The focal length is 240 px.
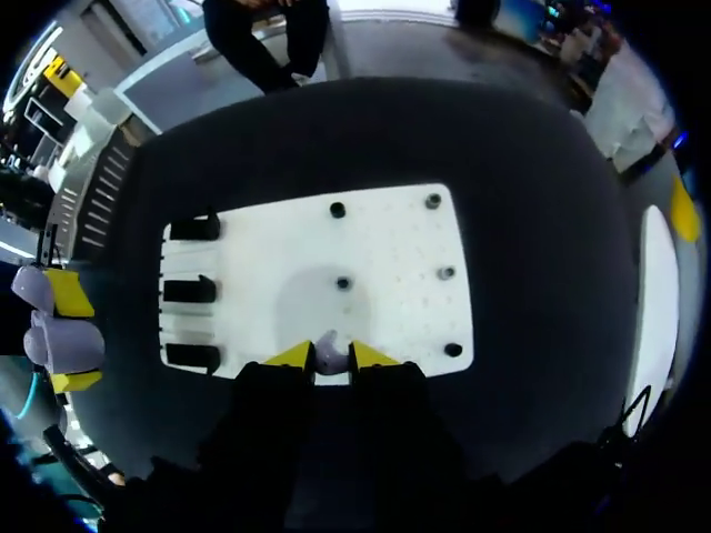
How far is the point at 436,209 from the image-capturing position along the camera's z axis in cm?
18.2

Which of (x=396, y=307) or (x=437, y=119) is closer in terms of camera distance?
(x=396, y=307)

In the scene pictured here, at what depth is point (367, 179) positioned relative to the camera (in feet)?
0.660

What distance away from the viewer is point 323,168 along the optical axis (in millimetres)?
209

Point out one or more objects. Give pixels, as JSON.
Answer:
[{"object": "small white earbud", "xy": [329, 353]}]

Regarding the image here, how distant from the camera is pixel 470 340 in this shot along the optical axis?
0.157 metres

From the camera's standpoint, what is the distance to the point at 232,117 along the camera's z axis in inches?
9.71

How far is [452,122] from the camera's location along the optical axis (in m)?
0.207

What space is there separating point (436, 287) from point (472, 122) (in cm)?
19.6

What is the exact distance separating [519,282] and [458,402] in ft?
0.382

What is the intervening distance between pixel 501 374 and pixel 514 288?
0.077m

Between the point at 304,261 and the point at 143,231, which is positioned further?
the point at 143,231

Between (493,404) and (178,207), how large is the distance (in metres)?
0.383

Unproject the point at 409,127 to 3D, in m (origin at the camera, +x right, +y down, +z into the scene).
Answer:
(0.070, -0.137, 0.210)

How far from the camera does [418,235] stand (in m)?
0.179

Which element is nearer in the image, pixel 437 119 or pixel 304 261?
pixel 304 261

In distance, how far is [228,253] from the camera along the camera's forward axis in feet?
0.643

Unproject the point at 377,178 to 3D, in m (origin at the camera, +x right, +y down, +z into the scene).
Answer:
(0.032, -0.072, 0.200)
